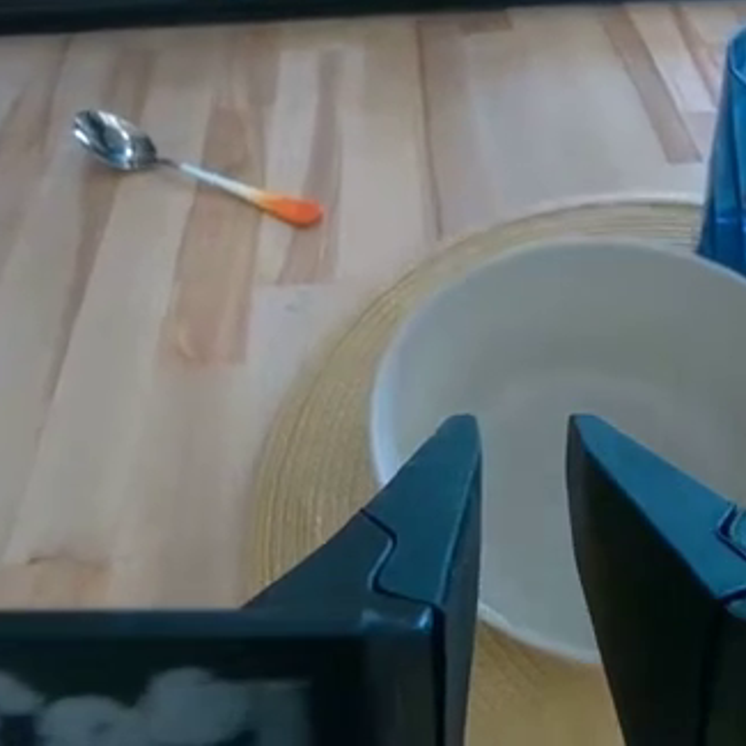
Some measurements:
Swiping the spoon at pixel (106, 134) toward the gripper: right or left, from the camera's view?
right
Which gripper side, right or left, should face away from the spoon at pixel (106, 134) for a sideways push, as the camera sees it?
right
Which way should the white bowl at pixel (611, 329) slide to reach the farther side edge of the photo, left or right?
left
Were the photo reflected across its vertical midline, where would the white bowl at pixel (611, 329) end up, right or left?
left
